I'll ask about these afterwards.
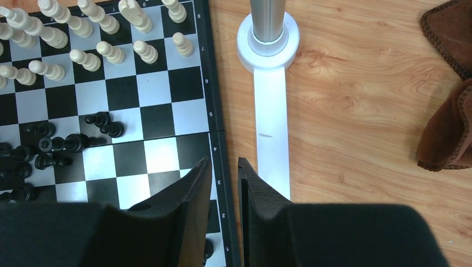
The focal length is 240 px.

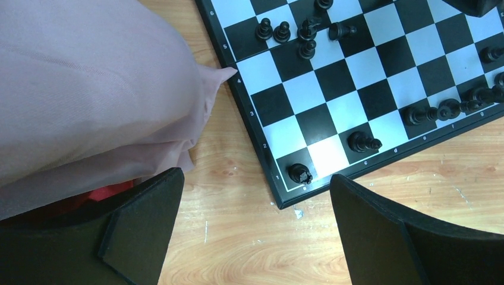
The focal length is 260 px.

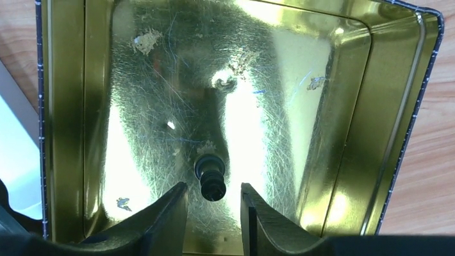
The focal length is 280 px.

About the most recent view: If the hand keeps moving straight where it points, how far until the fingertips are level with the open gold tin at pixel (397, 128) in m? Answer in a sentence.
The axial distance from the jaws to the open gold tin at pixel (397, 128) is 0.020 m.
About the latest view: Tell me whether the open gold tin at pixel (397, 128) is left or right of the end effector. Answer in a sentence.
Relative to my fingers, the open gold tin at pixel (397, 128) is on my right.
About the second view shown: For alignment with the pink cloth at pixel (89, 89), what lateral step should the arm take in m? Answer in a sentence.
The side offset from the fingertips to the pink cloth at pixel (89, 89) works out to 0.063 m to the left.
